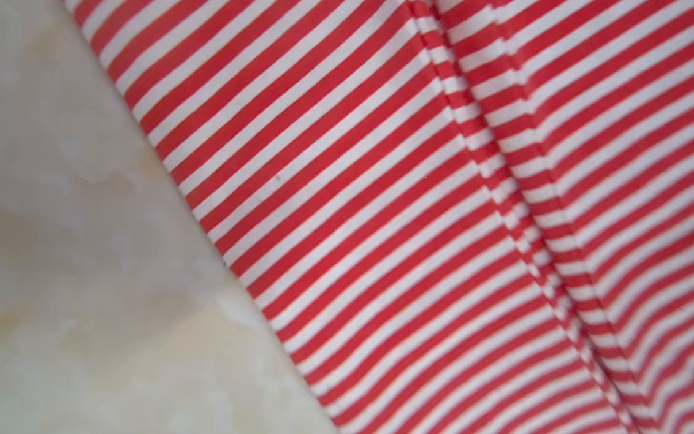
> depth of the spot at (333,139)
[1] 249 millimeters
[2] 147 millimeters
[2] 147 millimeters
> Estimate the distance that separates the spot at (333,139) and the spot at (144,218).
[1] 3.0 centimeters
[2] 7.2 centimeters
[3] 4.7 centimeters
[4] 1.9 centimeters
[2] 7.2 centimeters
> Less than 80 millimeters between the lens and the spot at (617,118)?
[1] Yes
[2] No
[2] No
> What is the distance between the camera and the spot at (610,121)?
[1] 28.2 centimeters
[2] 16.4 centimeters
[2] 16.4 centimeters
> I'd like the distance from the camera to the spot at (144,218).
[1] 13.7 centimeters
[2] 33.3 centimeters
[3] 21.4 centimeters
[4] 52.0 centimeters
[1] 13.7 centimeters
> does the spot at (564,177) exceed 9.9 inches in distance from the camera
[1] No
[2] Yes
[1] No
